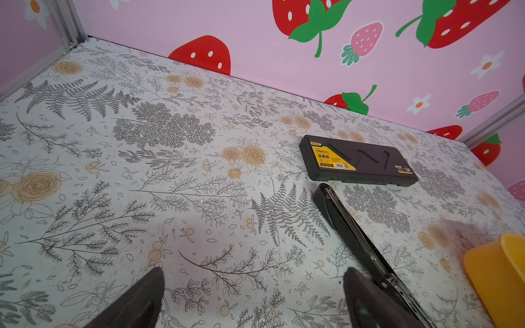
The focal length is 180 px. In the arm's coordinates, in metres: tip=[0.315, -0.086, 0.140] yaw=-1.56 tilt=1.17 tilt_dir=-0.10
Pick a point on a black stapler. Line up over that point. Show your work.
Black stapler: at (357, 238)
Spot straight below the gripper: (221, 307)
Offset right in the picture ≈ 0.178 m
Offset up in the picture ≈ 0.074 m
Picture right, in the arm's axes = (cos(yaw), sin(yaw)) = (cos(-1.56), sin(-1.56)) = (0.011, -1.000)
Picture up, in the arm's axes = (-sin(yaw), cos(yaw)) = (1.000, 0.011)
Move = offset right × picture right + offset up × picture up = 0.178 × (0.011, -1.000) + 0.074 × (1.000, 0.011) = (0.076, -0.177) m
New position = tip + move = (0.315, -0.086) + (0.076, -0.177) = (0.391, -0.263) m
Distance to move = √(0.076² + (-0.177)²) = 0.193 m
Already lined up (within 0.02 m)? 0.193 ≥ 0.02, so no
